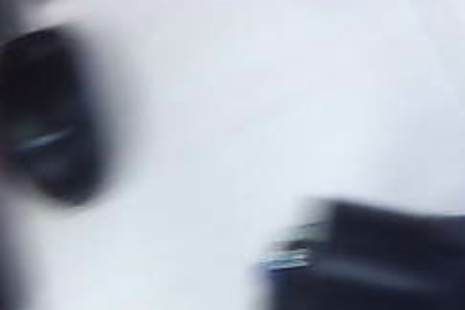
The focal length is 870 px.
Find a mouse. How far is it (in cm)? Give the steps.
Pixel: (52, 111)
Edges: (21, 35), (73, 205)
Apparent span = √((73 − 21)² + (205 − 35)²) = 178 px
Actual span ≈ 10.6 cm
Depth = focal length × actual span / apparent span = 870 × 10.6 / 178 = 51.8 cm
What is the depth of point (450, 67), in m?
0.49
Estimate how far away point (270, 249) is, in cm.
47.0
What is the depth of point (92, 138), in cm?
47.7
